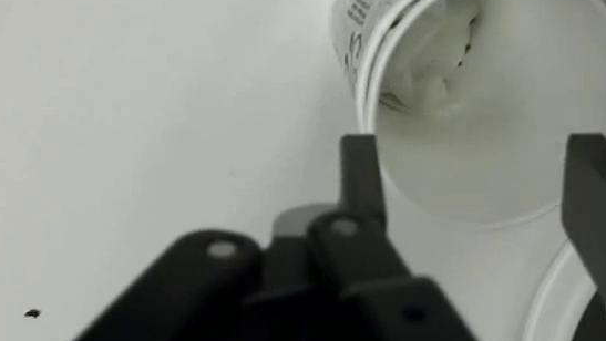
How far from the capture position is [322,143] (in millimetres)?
386

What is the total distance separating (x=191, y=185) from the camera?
0.383 meters

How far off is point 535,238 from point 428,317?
348mm

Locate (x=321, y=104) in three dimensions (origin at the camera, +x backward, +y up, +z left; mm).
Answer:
(-378, 31, -9)

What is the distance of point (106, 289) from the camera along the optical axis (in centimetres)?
39.7

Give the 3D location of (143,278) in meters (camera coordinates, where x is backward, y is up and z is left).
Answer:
(-0.117, -0.015, 0.022)

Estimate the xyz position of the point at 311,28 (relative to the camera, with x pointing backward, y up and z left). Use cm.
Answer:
(-36.3, 6.5, -0.4)

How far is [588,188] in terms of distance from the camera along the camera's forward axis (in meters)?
0.154

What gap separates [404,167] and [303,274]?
19.7 centimetres

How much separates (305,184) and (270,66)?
62mm

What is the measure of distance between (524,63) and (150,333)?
26.4 cm

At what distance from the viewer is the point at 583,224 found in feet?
0.521

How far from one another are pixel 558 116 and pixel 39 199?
9.01 inches

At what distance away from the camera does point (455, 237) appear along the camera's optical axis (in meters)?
0.420

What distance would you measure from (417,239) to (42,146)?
18.6 centimetres

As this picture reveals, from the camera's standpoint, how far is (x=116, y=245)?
38.9cm

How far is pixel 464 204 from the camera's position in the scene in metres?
0.318

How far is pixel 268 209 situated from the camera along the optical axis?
396mm
